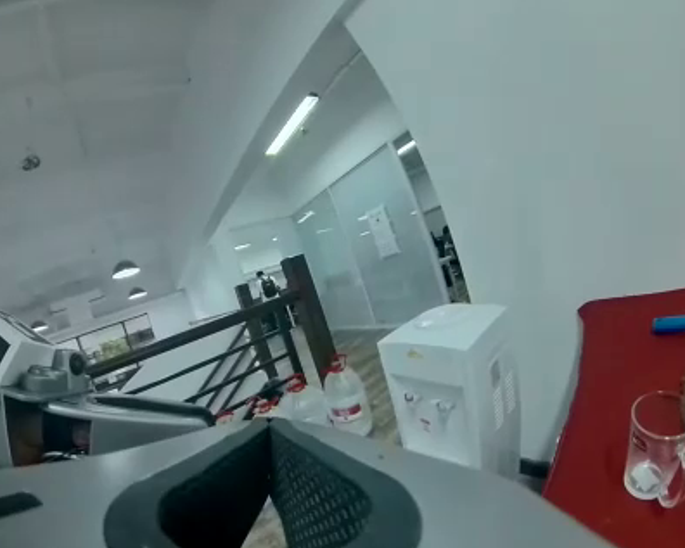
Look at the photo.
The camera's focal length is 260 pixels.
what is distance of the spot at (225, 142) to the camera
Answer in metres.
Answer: 1.951 m
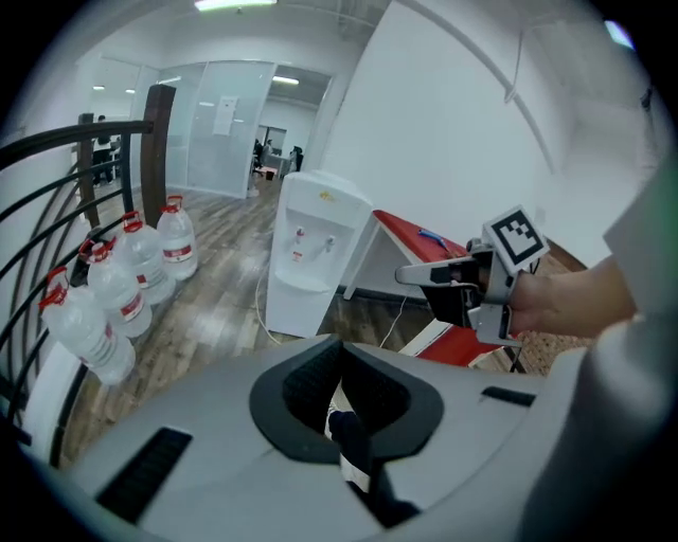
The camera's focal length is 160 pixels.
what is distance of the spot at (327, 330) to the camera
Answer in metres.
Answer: 0.994 m
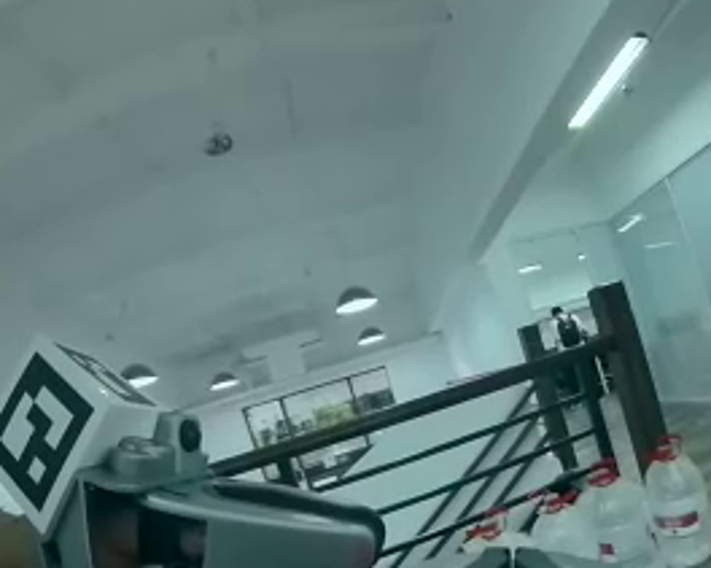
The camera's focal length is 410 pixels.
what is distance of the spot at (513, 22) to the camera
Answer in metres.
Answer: 1.859 m
